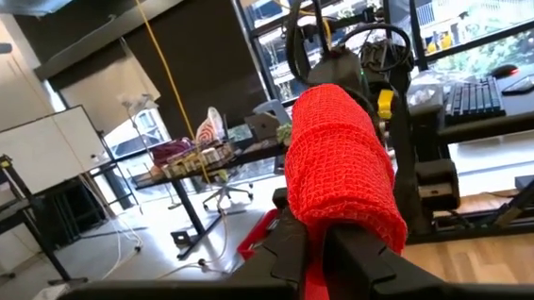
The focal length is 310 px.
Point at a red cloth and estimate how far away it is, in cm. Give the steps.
Location: (339, 168)
Endpoints: (297, 217), (393, 201)
Span in pixels = sqrt((393 - 297)^2 + (217 - 201)^2) = 97 px
Physical span ≈ 3.2 cm
Depth = focal length * physical span / span in pixels = 310 * 3.2 / 97 = 10.2 cm
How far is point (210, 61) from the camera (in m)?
3.409
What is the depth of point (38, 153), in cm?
364.7
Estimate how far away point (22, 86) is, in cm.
383.3
